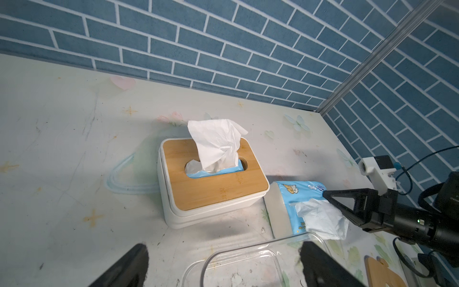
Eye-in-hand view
gripper line-up move for the white tissue paper near (215, 135) - 1 cm to the left, then 1 cm up
measured fingertip distance to the tissue box near (196, 199) - 14 cm
gripper advance to level with the white tissue paper near (215, 135) - 14 cm
